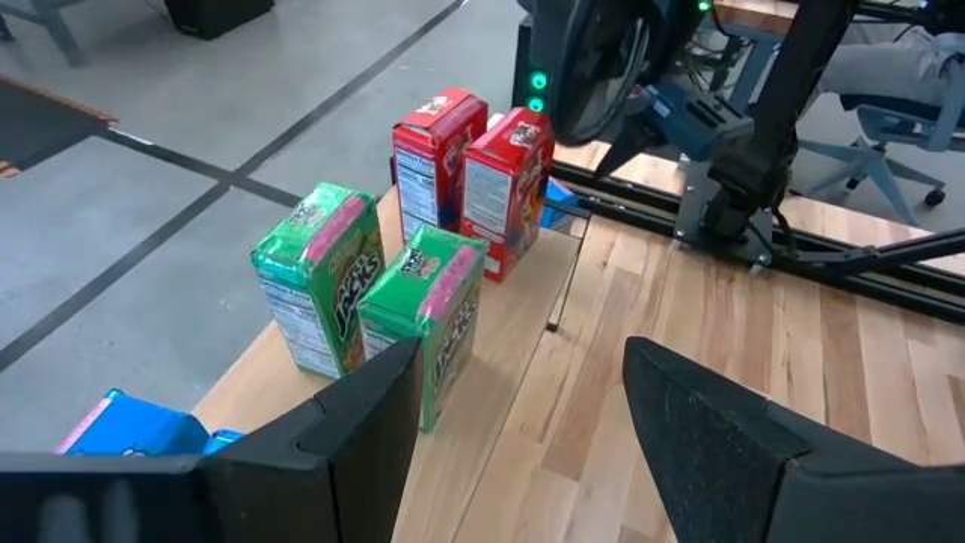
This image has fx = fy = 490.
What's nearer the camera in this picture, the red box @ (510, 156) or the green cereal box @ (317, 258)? green cereal box
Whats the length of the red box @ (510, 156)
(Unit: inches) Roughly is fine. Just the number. 5
